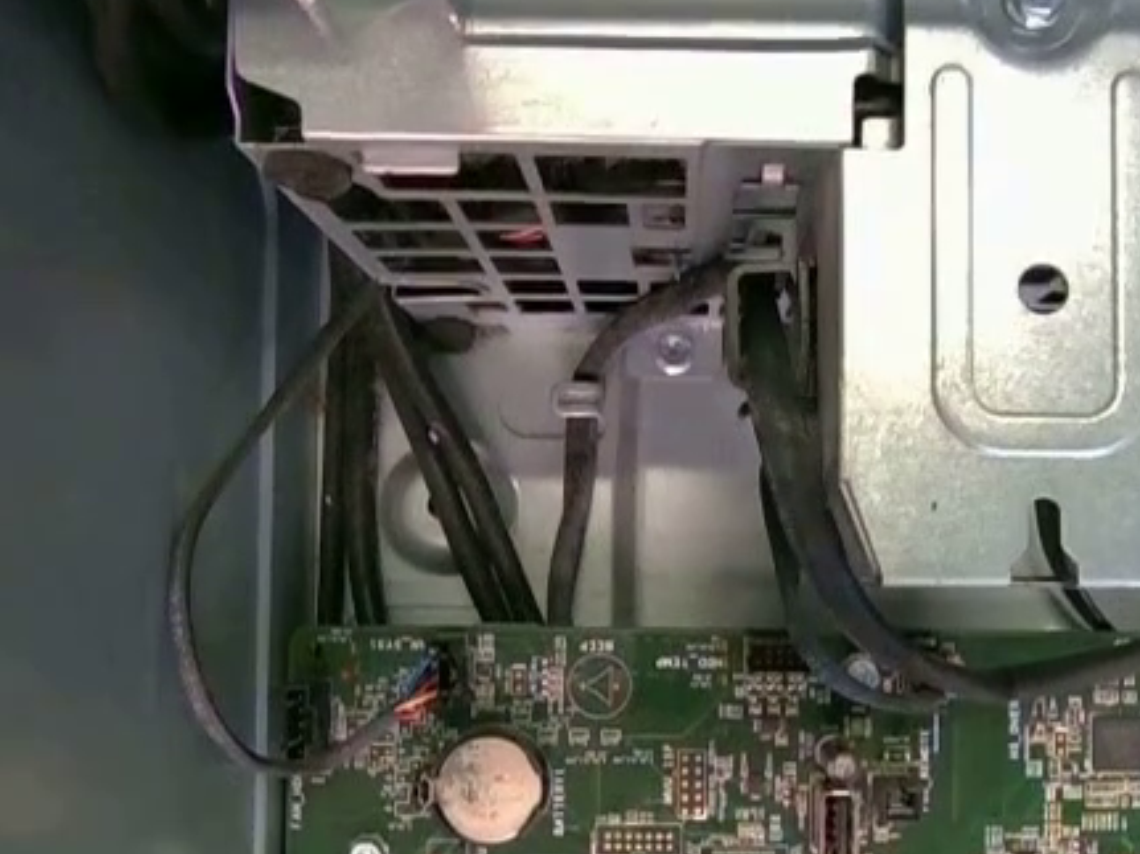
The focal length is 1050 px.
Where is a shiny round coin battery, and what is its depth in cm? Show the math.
Location: (493, 773)
Edge pixels: (450, 826), (527, 749)
Apparent size = sqrt((527 - 450)**2 + (826 - 749)**2) = 109 px
Physical size ~ 2.0 cm
Depth = focal length * physical size / apparent size = 1050 * 2.0 / 109 = 19.3 cm
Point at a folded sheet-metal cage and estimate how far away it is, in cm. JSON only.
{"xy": [1030, 228], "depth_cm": 12.5}
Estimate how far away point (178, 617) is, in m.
0.16
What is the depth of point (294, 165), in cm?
13.2
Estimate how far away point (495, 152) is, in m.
0.13
